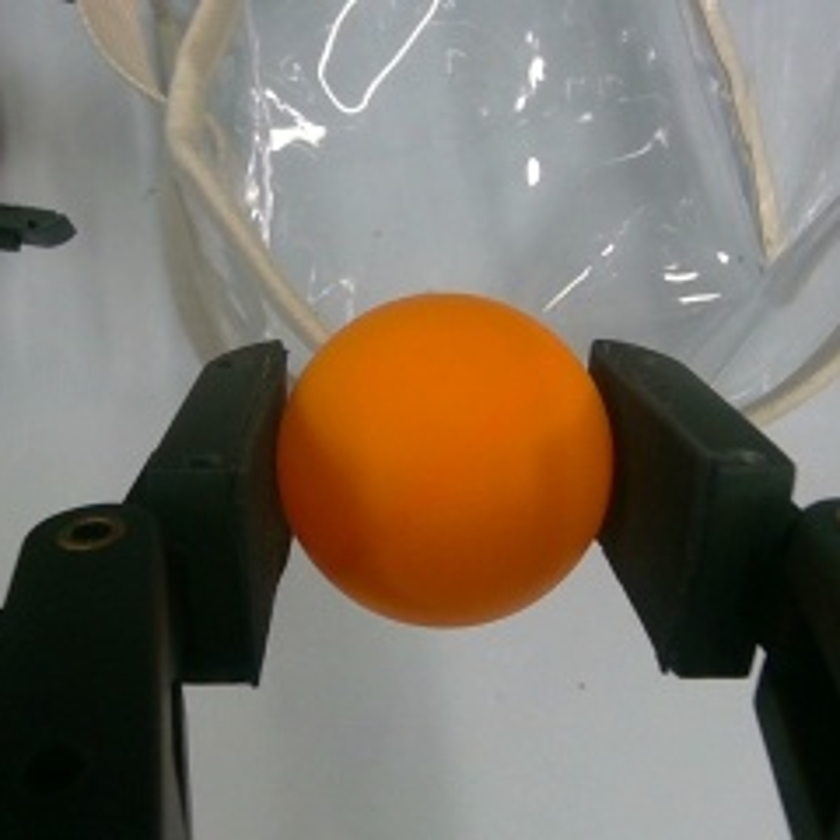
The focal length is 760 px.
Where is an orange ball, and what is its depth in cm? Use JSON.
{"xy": [442, 442], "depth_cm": 8.8}
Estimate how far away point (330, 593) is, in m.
0.330
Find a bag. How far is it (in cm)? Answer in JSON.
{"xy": [687, 173], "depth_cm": 33.0}
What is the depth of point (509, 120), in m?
0.342
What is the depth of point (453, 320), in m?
0.098
